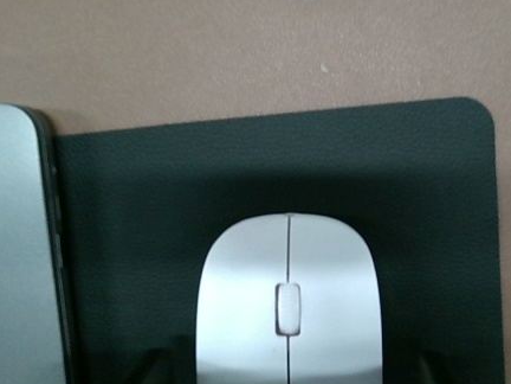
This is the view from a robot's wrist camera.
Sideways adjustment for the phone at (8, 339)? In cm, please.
Left: 9.2 centimetres.

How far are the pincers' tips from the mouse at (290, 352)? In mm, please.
About 33 millimetres.

